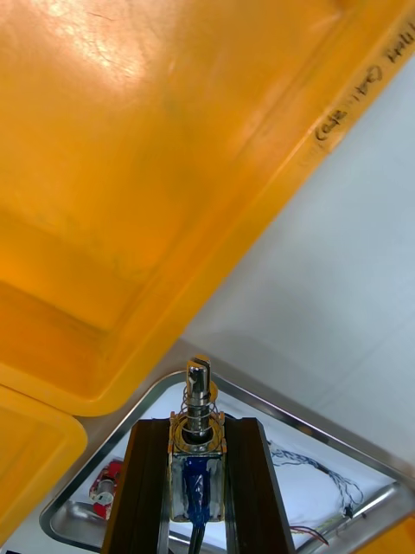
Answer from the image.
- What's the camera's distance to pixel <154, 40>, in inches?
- 7.6 inches
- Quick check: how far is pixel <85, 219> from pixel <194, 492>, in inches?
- 7.4 inches
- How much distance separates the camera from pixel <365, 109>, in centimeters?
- 15.8 centimeters
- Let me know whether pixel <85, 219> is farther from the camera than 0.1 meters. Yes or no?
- yes
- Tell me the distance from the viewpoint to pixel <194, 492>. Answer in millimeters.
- 90 millimeters
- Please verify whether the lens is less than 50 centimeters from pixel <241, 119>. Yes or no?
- yes
